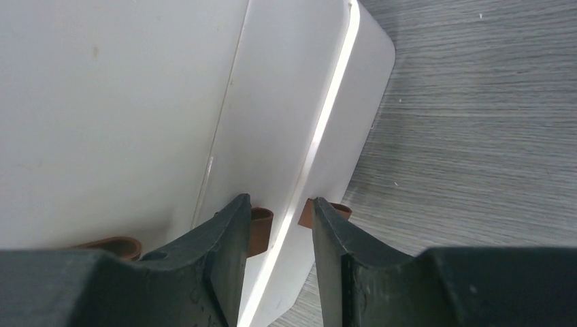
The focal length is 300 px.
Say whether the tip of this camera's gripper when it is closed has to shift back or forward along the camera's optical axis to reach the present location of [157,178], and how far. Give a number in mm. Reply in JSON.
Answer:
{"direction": "back", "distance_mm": 43}

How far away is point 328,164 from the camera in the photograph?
0.196 metres

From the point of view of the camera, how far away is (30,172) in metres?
0.076

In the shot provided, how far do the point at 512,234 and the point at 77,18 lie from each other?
0.238 meters

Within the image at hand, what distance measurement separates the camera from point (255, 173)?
14.8cm

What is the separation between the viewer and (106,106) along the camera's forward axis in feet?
0.274

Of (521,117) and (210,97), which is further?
(521,117)

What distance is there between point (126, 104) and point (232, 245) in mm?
56

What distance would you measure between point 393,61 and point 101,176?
203 mm

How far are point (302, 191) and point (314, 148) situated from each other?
0.028m

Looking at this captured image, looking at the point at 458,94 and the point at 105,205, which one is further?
the point at 458,94

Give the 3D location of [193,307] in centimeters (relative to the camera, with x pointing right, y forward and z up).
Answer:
(-1.9, 6.1, -2.9)

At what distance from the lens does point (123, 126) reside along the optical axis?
0.089m

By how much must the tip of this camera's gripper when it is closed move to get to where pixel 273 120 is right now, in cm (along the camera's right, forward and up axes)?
(-0.3, -0.7, 4.1)

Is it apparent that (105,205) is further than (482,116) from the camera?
No

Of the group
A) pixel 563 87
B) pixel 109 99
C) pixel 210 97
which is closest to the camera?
pixel 109 99

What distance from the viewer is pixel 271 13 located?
0.116m

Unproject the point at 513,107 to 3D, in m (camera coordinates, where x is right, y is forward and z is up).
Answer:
(0.142, 0.181, 0.037)

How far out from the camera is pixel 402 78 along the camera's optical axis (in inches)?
8.54

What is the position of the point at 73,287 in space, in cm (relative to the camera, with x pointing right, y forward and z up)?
(-2.3, 3.2, -1.3)

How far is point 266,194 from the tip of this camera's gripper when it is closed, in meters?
0.015

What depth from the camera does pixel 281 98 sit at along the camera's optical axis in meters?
0.140

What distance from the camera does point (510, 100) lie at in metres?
0.182

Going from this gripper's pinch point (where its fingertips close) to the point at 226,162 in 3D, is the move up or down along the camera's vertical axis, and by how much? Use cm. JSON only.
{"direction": "up", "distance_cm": 2.0}

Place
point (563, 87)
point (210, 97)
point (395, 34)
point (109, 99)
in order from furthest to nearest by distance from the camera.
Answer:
1. point (395, 34)
2. point (563, 87)
3. point (210, 97)
4. point (109, 99)

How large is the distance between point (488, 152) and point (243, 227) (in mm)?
167
